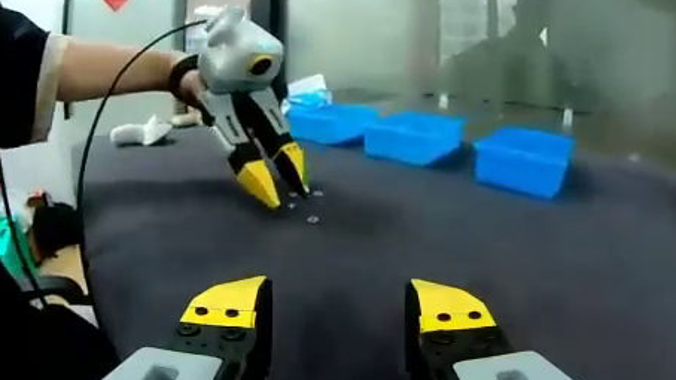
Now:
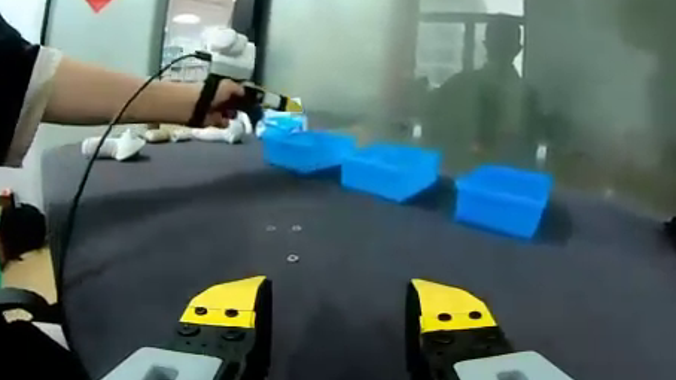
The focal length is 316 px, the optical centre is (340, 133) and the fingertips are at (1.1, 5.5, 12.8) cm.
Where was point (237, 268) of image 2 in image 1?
[255, 244]
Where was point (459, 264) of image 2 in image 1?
[479, 230]
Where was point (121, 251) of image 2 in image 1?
[145, 232]
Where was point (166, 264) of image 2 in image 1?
[188, 243]
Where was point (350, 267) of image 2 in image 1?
[369, 228]
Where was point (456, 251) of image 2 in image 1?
[477, 214]
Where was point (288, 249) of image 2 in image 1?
[308, 213]
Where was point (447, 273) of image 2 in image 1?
[465, 242]
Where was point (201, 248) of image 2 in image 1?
[223, 223]
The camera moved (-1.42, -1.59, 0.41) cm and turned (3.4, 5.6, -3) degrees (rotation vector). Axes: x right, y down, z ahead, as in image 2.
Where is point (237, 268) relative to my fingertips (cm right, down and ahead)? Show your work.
In image 1: (255, 244)
Lens distortion: too large to triangulate
Depth: about 23.8 cm
Right of the camera: about -8.7 cm
Down from the camera: about 11.4 cm
Offset = (right, down, depth) - fingertips = (-8.7, 11.4, 23.8) - (1.1, 5.5, 12.8) = (-9.8, 5.9, 11.0) cm
Between the fingers? no
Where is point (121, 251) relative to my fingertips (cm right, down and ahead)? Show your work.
In image 1: (145, 232)
Lens distortion: too large to triangulate
Depth: about 22.1 cm
Right of the camera: about -20.0 cm
Down from the camera: about 10.7 cm
Offset = (right, down, depth) - fingertips = (-20.0, 10.7, 22.1) - (1.1, 5.5, 12.8) = (-21.1, 5.2, 9.3) cm
Between the fingers? no
